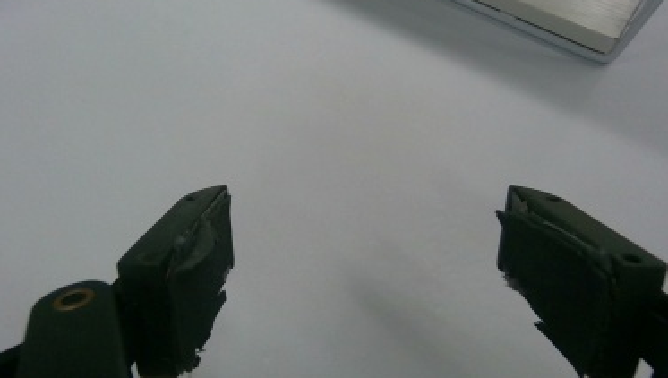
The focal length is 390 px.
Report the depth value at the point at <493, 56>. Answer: 20.9 centimeters
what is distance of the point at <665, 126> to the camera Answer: 18.5 centimeters
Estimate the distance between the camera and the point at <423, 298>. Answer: 14.9 centimeters
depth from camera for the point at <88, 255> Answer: 16.2 centimeters
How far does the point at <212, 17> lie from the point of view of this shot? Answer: 23.3 centimeters
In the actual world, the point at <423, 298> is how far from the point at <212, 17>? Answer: 20.0 centimeters
